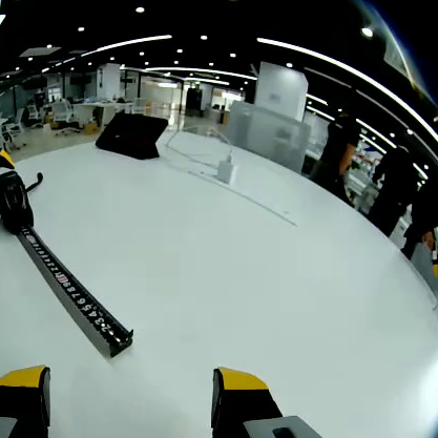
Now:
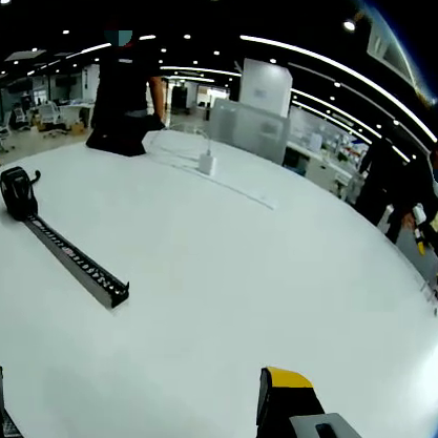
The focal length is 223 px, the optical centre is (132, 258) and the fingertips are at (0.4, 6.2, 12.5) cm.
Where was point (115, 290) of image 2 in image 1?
[116, 337]
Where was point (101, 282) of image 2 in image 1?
[99, 324]
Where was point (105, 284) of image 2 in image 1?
[104, 327]
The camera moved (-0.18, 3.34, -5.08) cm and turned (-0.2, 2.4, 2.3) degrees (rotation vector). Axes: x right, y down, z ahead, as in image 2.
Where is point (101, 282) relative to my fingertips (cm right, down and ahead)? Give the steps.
Same point in image 1: (99, 324)
Lens distortion: small
Without the rotation = (99, 324) rotated by (0.2, -2.4, -2.3) degrees = (92, 325)
Parallax in y = 325 − 282 = 43 px
Pixels from centre = 325 − 258 = 67 px
Depth = (focal length × move down − pixels from centre × move ahead) ÷ parallax = (223 × 3.34 − 67 × (-5.08)) ÷ 43 = (744.82 − (-340.36)) ÷ 43 = 1085.18 ÷ 43 = 25.2 cm
Right of the camera = (x − centre x) × depth ÷ focal length = (101 − 132) × 25.2 ÷ 223 = -3.5 cm
Down from the camera = (y − centre y) × depth ÷ focal length = (282 − 258) × 25.2 ÷ 223 = 2.7 cm
From the fingertips = (right, down, depth) − fingertips = (-3.5, 2.7, 25.2) − (0.4, 6.2, 12.5) = (-3.9, -3.5, 12.7) cm
Between the fingers? no
